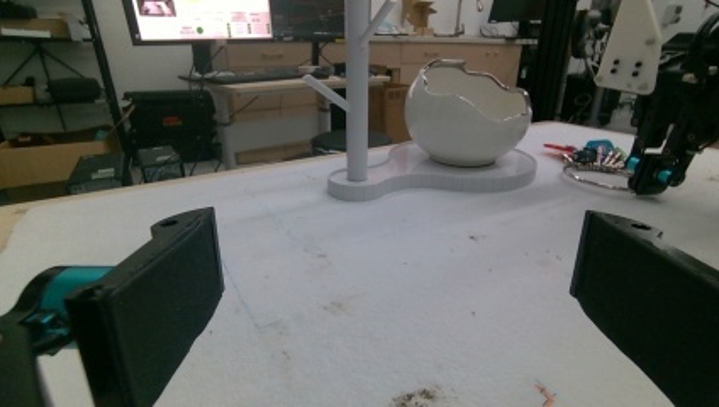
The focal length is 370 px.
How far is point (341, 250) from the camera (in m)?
0.269
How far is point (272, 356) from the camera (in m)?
0.175
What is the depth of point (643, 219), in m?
0.315
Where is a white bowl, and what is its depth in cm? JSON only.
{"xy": [468, 114], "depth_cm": 35.5}
